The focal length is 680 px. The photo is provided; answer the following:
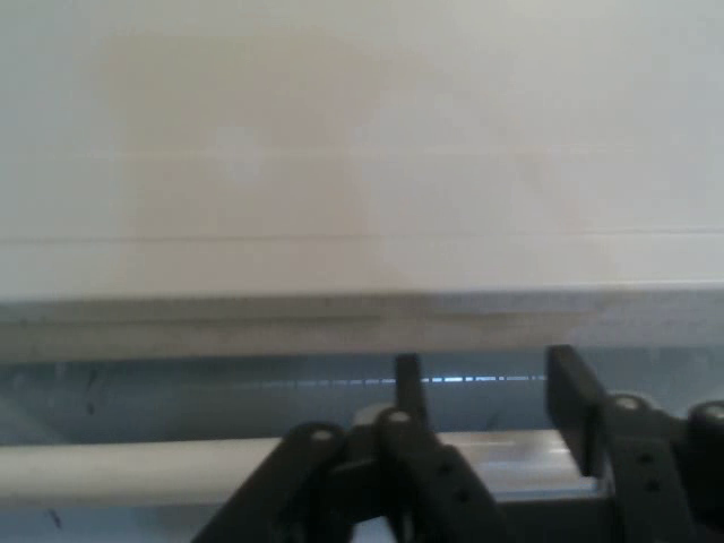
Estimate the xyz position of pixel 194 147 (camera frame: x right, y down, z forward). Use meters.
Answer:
(-0.055, -0.041, 0.226)

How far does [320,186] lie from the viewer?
22.2 cm

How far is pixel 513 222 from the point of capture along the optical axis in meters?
0.219

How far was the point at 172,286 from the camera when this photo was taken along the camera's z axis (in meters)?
0.205

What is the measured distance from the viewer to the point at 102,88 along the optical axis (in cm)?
23.4

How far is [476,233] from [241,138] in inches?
3.30

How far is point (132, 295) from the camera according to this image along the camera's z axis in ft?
0.668

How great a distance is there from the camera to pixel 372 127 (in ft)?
0.761

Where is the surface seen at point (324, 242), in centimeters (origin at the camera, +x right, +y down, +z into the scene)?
(-1.2, -0.9, 21.4)

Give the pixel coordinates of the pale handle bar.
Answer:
(136,471)

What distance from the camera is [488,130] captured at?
0.766 ft

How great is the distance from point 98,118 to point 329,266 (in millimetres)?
94

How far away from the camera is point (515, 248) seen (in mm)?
215

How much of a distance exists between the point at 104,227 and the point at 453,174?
112mm

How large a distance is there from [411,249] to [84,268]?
0.325 feet
